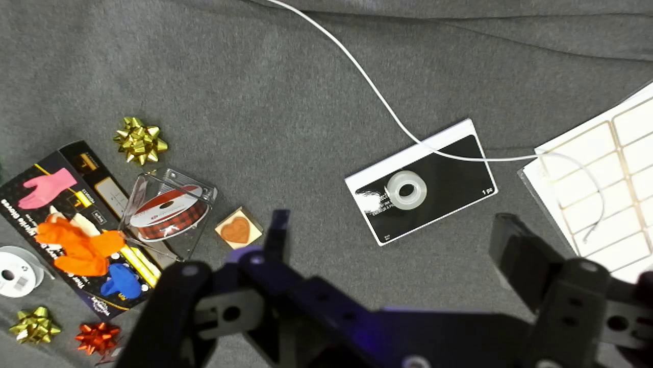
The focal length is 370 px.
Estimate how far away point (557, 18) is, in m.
0.48
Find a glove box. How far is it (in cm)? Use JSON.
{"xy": [69, 215], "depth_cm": 50.3}
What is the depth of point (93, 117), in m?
0.52
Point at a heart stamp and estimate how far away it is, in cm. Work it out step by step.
Pixel: (239, 231)
Endpoints: (228, 216), (249, 244)
Apparent size = sqrt((249 - 228)^2 + (244 - 216)^2) = 35 px
Actual size: about 5.3 cm
Depth = focal length * actual size / apparent size = 370 * 5.3 / 35 = 56.0 cm
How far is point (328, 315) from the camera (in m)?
0.09
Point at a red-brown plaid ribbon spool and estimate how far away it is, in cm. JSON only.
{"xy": [175, 219], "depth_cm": 46.7}
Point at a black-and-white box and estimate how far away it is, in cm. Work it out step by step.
Pixel: (449, 188)
Endpoints: (362, 214), (484, 154)
Apparent size = sqrt((484 - 362)^2 + (214 - 154)^2) = 136 px
Actual size: about 19.5 cm
Depth = focal length * actual size / apparent size = 370 * 19.5 / 136 = 53.1 cm
